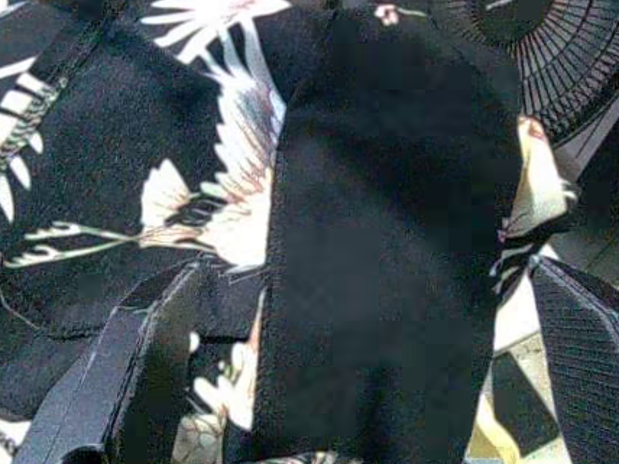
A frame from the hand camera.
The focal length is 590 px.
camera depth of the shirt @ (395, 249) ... 21.9 cm
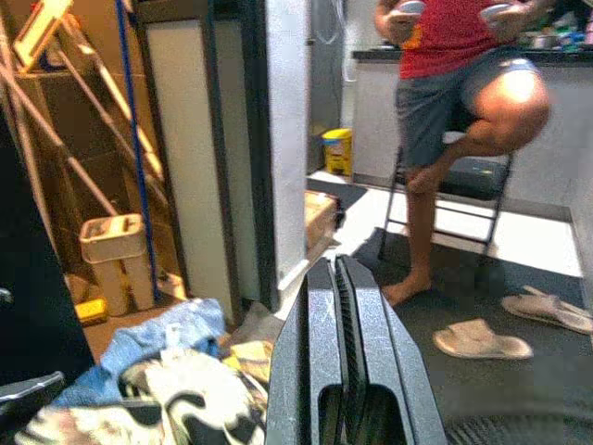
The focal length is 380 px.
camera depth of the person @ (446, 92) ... 105.8 cm
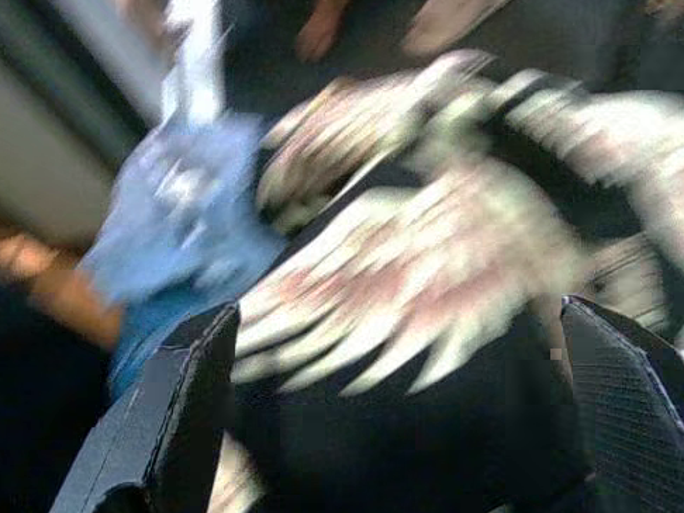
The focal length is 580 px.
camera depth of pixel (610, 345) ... 9.6 cm
